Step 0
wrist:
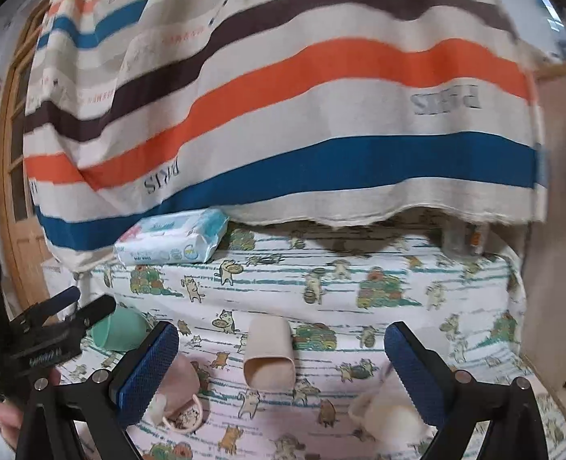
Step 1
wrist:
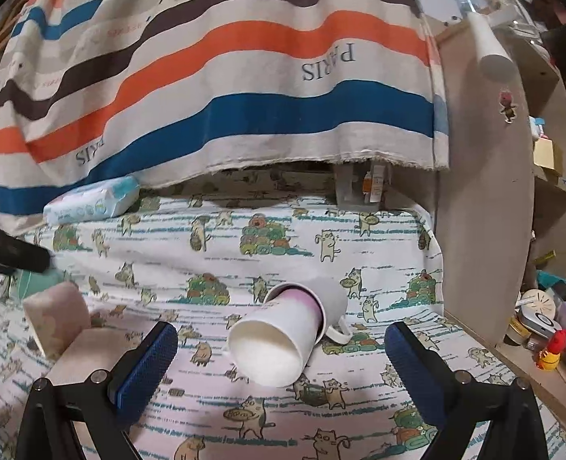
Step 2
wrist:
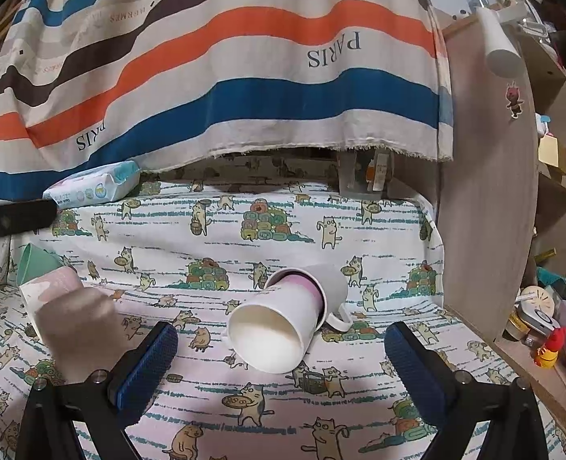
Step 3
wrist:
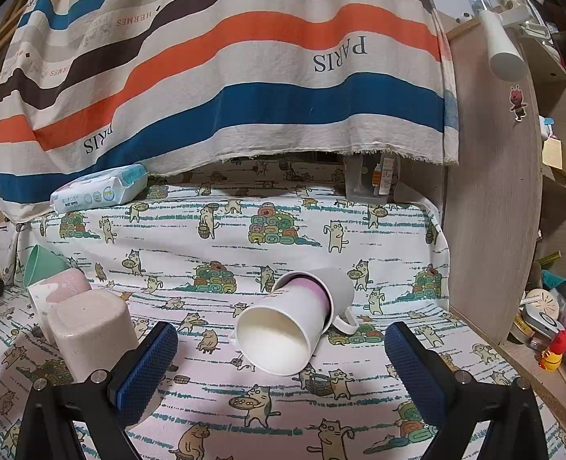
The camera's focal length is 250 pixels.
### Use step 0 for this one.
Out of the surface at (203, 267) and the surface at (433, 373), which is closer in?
surface at (433, 373)

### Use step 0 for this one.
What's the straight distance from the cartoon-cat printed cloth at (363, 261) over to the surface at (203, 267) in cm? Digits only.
24.9

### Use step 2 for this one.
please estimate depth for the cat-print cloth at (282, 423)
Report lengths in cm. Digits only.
15.5

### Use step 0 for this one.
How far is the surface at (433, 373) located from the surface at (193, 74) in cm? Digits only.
50.8

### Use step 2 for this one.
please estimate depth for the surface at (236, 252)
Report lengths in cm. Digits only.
38.2

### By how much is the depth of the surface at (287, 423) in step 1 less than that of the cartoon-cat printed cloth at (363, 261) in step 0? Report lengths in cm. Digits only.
19.5

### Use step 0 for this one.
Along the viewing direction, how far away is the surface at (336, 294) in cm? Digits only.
35.0

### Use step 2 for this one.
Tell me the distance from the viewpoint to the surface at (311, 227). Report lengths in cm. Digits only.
38.2

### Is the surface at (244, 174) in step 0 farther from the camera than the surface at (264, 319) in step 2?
Yes.

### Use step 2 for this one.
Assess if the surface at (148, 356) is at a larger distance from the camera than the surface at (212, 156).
No.

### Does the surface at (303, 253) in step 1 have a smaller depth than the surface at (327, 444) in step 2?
No.

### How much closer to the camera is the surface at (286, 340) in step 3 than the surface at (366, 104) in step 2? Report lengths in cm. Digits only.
4.1

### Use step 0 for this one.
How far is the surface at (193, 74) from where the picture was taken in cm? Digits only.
37.5

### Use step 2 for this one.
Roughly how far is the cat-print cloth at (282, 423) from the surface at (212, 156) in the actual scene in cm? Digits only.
34.3

